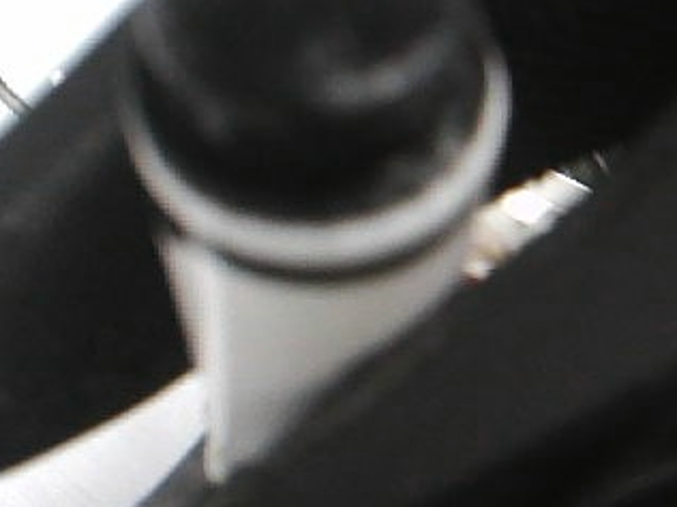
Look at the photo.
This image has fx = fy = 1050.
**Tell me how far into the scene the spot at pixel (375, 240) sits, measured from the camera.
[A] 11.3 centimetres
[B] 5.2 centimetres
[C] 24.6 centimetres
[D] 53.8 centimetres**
B

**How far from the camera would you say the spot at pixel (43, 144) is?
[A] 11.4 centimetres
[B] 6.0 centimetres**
B

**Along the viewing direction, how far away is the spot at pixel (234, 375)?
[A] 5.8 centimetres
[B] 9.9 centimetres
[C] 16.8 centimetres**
A

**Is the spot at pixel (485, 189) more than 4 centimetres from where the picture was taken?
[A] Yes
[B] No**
A

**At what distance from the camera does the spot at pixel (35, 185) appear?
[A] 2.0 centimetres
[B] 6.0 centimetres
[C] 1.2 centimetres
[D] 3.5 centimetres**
B

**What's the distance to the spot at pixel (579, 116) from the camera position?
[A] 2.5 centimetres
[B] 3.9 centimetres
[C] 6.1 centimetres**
C

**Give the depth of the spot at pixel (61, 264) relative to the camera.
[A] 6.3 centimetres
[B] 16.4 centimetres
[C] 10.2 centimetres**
A

